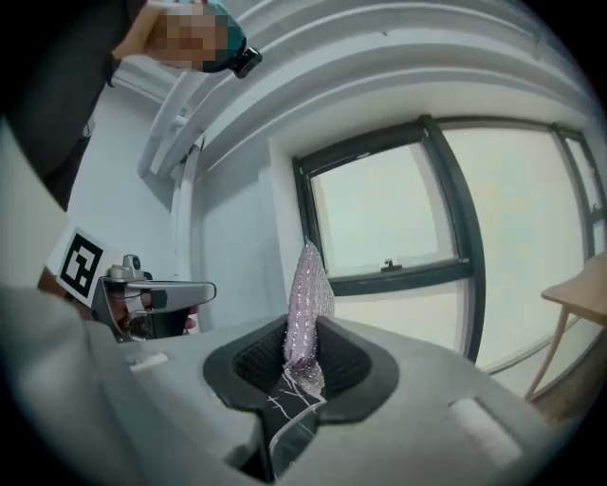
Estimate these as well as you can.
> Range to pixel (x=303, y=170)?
91.8 centimeters
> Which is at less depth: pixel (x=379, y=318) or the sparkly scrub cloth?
the sparkly scrub cloth
